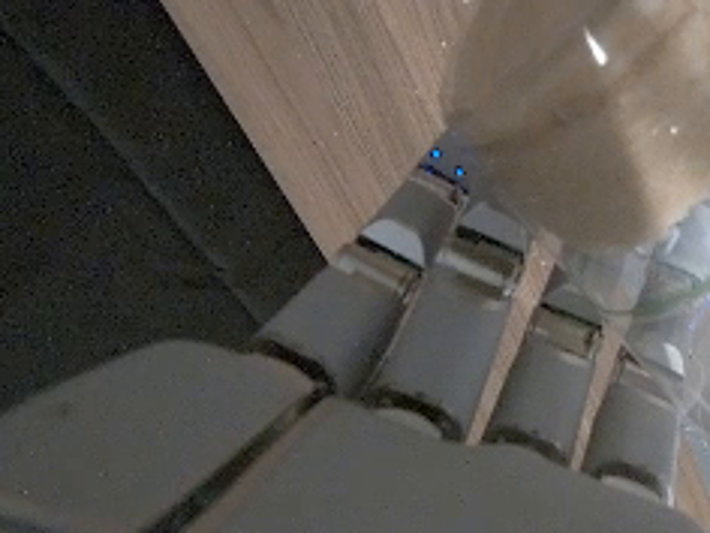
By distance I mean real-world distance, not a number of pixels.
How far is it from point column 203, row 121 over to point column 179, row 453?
Roughly 20.7 in
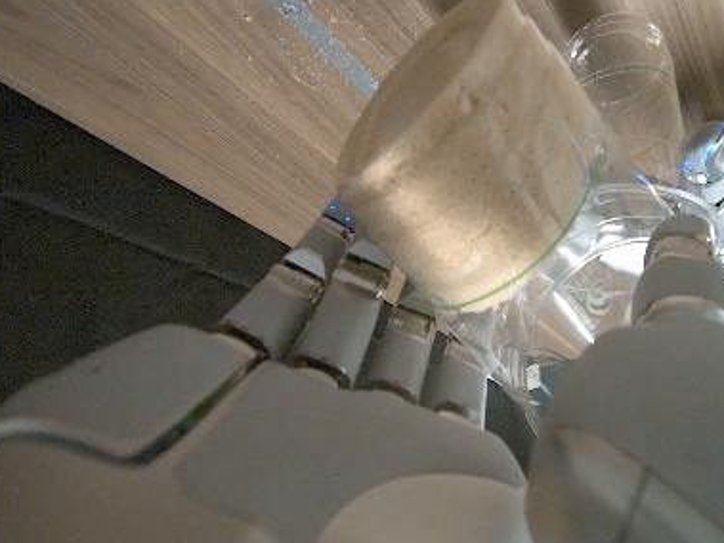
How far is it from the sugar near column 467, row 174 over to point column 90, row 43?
Roughly 16.8 in
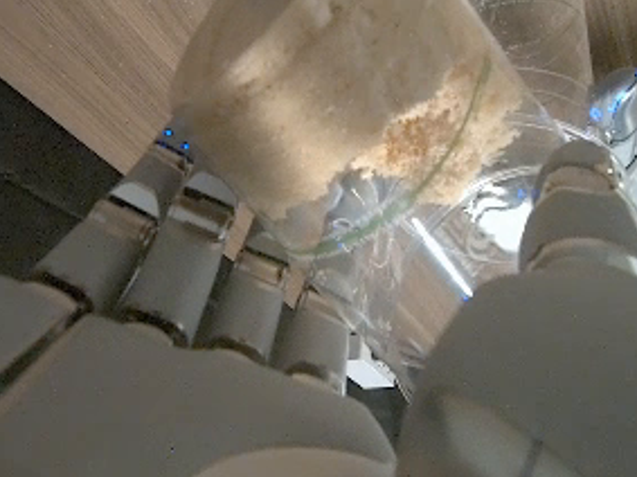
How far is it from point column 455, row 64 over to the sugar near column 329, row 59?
Roughly 1.2 in
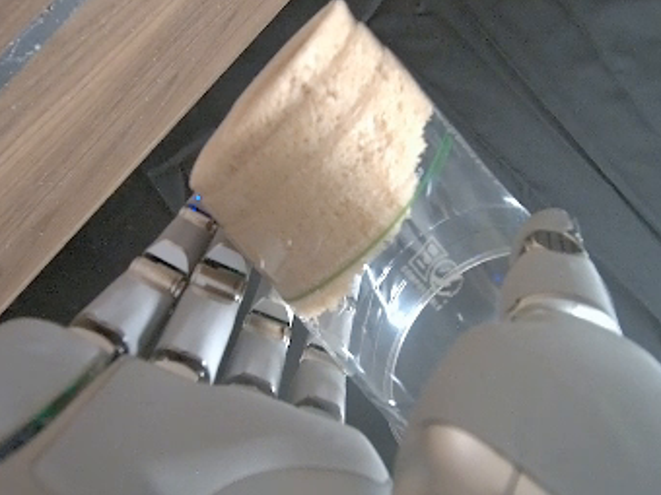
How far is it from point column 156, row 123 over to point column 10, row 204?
Roughly 6.7 in
